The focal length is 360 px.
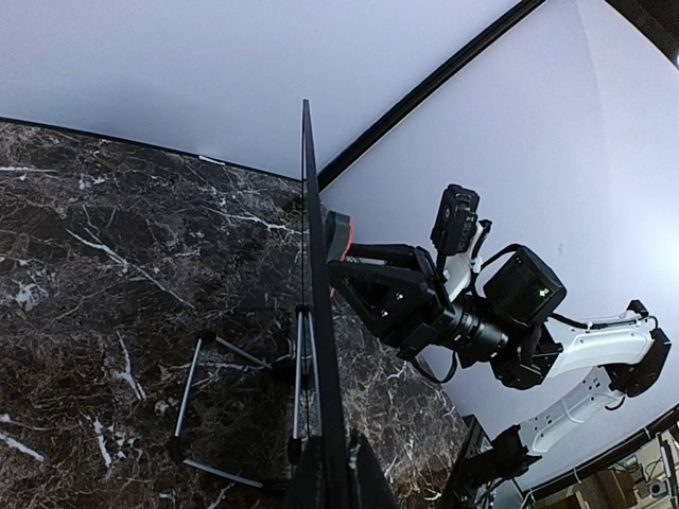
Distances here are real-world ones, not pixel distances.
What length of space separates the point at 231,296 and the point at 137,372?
18.1cm

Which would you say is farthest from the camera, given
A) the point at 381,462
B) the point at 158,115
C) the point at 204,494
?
the point at 158,115

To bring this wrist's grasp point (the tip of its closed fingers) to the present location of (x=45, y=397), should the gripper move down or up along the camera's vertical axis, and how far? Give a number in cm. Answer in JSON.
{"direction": "down", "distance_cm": 5.6}

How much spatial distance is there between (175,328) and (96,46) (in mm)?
367

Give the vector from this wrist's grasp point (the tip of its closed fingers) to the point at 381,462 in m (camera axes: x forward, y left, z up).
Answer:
(0.359, -0.069, -0.236)

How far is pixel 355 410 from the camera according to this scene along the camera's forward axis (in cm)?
49.0

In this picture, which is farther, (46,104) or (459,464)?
(459,464)

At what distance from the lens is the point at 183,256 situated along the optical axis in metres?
0.428

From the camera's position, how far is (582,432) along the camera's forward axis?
0.649 m

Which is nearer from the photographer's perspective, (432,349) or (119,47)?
(119,47)

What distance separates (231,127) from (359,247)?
44.7cm

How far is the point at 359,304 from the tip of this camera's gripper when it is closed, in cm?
21.0

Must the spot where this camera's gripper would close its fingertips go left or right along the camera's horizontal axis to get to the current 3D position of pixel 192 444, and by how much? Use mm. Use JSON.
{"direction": "left", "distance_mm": 128}

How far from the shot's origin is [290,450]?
1.180 ft

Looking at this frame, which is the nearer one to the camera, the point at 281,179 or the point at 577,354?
the point at 577,354

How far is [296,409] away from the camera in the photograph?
15.64 inches

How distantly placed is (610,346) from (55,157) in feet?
2.344

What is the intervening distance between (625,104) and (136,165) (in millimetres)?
985

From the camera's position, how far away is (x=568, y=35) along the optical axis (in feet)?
2.111

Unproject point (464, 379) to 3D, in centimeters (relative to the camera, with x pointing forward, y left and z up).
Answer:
(80.7, -32.4, -29.8)

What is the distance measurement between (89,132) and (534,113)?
879mm

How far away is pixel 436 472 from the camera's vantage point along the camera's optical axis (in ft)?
1.729

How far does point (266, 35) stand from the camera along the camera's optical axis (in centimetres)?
49.1

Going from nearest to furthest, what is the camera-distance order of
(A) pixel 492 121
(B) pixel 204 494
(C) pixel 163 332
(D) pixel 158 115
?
(B) pixel 204 494 → (C) pixel 163 332 → (D) pixel 158 115 → (A) pixel 492 121

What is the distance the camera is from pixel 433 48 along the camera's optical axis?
0.725 metres

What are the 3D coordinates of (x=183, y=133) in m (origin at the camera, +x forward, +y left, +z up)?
(0.570, 0.254, 0.212)

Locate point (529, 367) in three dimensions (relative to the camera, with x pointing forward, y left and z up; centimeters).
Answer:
(32.6, -20.7, -11.5)
